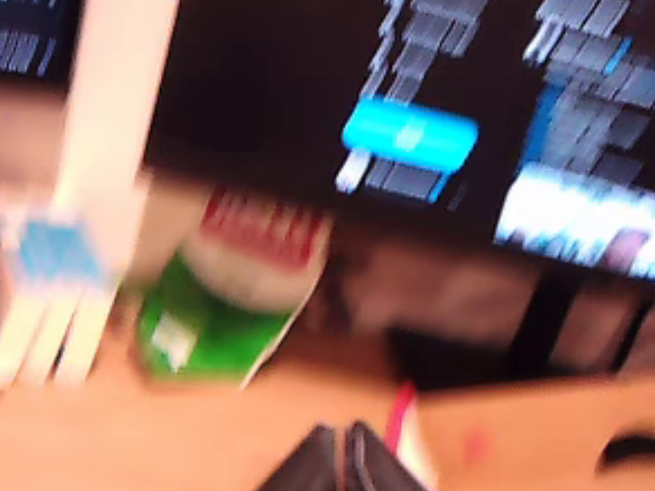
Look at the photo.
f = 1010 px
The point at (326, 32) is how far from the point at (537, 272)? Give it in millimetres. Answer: 175 millimetres
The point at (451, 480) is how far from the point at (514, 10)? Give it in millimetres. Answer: 242 millimetres
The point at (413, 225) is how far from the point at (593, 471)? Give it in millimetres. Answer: 155 millimetres
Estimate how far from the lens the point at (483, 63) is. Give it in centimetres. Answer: 52.3 centimetres
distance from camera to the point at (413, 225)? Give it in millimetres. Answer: 545 millimetres
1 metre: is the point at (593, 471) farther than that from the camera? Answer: no
